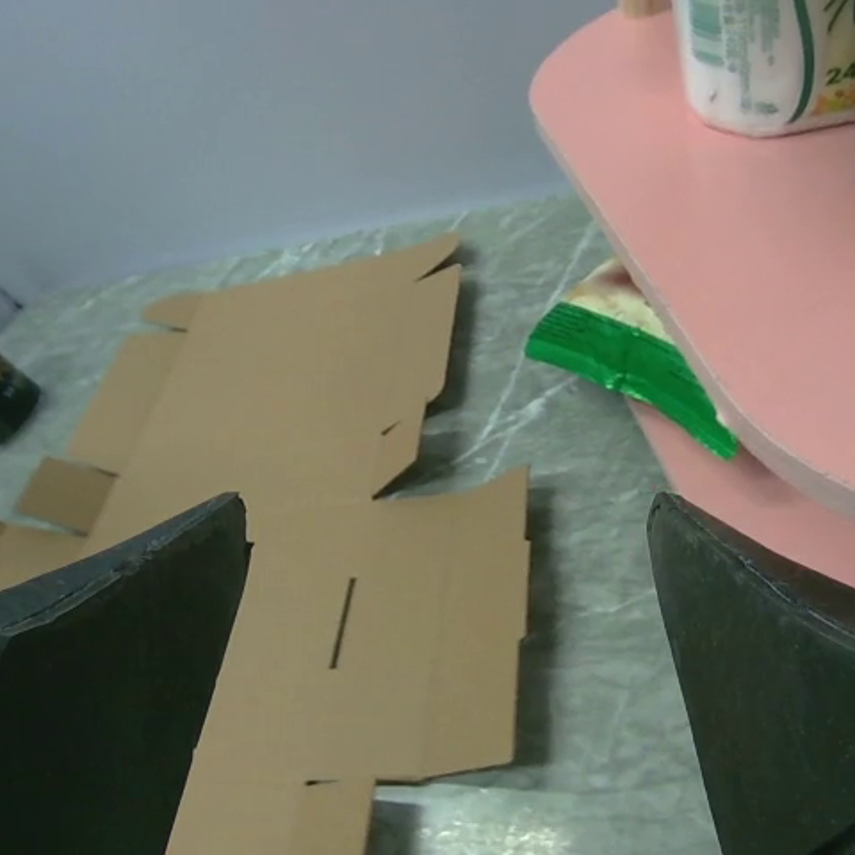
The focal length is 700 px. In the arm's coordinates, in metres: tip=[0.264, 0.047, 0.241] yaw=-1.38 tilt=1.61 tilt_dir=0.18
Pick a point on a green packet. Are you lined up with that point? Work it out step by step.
Green packet: at (602, 333)
Spot straight below the gripper: (637, 799)
Gap right in the image: about 0.026 m (measured in the arm's xy plane; from this camera angle, the point appears left of the landing spot)
Gap up in the image: about 0.227 m
Image right, in the arm's axes = (cos(yaw), sin(yaw)) = (cos(-1.38), sin(-1.38)) = (0.190, -0.982)
Image up, in the arm's axes = (-sin(yaw), cos(yaw)) = (0.982, 0.190)
Move = gap right * image right + gap up * image up = 0.026 * (0.190, -0.982) + 0.227 * (0.982, 0.190) = (0.228, 0.018) m
Goal = tip + move = (0.264, 0.047) + (0.228, 0.018) = (0.492, 0.065) m
Length of the move = sqrt(0.228^2 + 0.018^2) = 0.229 m
Lined up (within 0.02 m)? 0.229 >= 0.02, so no
